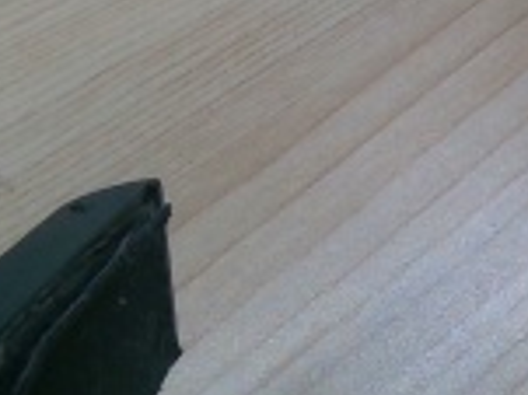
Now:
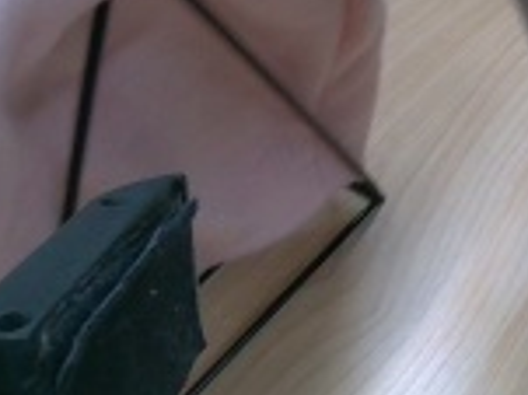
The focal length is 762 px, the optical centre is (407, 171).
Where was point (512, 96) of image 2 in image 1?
out of view
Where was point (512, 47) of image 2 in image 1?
out of view
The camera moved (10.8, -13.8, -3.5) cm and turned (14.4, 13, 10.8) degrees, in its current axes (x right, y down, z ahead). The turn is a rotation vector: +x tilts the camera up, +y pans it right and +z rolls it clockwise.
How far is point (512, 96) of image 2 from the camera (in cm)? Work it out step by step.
Same point in image 1: out of view, so can't triangulate
Depth by eye ≈ 39.0 cm
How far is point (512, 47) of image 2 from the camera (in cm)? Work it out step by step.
Same point in image 1: out of view, so can't triangulate
Depth by eye ≈ 41.5 cm
